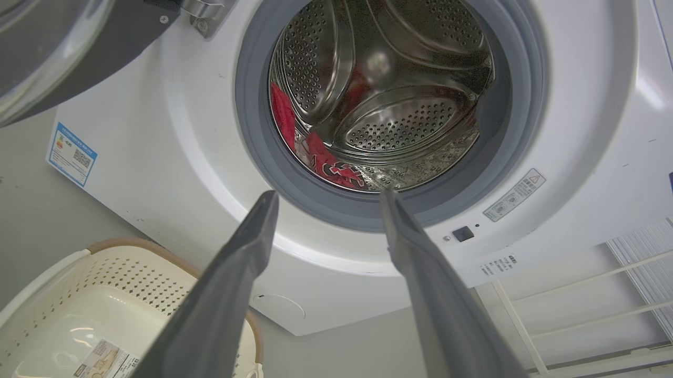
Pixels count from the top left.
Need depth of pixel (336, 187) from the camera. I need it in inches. 18.2
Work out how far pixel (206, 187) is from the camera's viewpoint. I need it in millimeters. 380
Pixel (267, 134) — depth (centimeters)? 36.4
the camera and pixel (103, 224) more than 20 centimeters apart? Yep
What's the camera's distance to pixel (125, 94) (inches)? 12.4
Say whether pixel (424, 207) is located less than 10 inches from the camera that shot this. Nope
